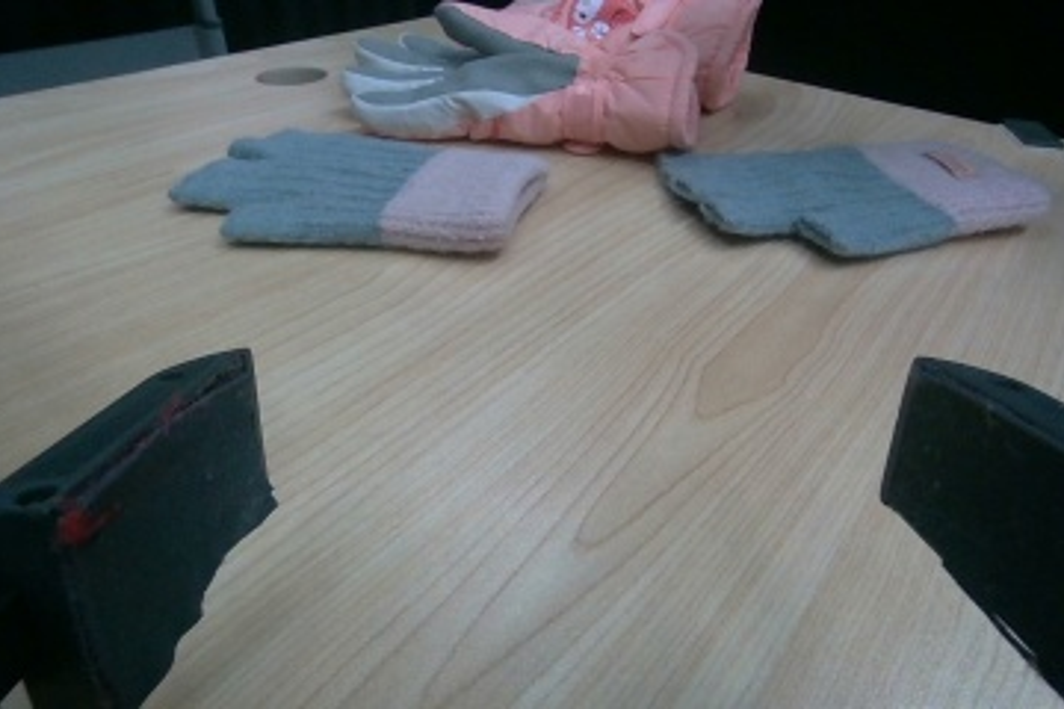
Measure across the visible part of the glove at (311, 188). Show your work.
Real size ~ 15.8 cm
Edges: (182, 183), (536, 197)
Apparent size = sqrt((536 - 182)**2 + (197 - 183)**2) = 354 px
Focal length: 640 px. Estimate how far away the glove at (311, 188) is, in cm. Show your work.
Distance = focal length * real size / apparent size = 640 * 15.8 / 354 = 28.6 cm
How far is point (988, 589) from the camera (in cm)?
7.3
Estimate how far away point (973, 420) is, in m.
0.074
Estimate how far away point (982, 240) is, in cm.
28.1
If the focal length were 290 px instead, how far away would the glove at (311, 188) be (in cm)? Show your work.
Distance = focal length * real size / apparent size = 290 * 15.8 / 354 = 12.9 cm
